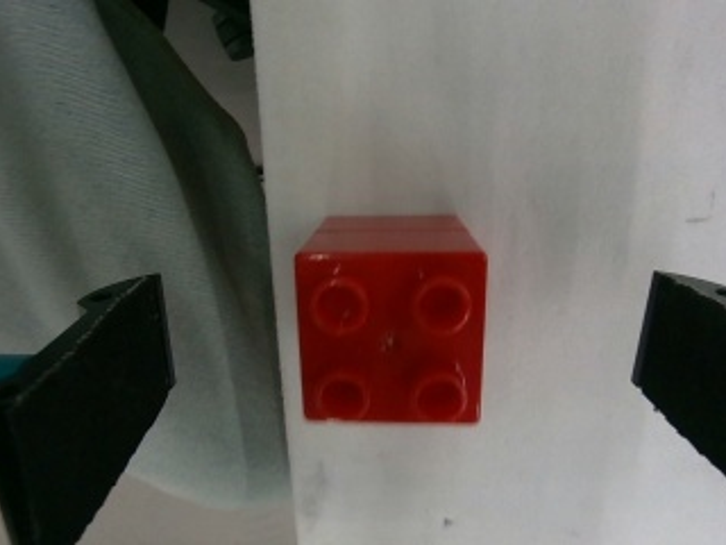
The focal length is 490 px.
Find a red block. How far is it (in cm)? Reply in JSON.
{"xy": [391, 269], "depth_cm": 8.5}
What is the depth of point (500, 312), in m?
0.13
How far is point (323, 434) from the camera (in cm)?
14.2
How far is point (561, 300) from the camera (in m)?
0.13
